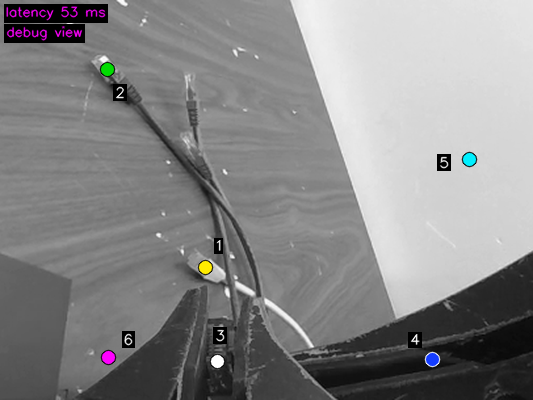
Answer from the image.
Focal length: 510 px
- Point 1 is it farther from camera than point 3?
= Yes.
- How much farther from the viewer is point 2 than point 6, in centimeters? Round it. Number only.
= 8
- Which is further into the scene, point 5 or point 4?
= point 5
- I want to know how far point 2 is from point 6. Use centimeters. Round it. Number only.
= 20
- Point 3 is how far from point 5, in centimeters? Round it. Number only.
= 74
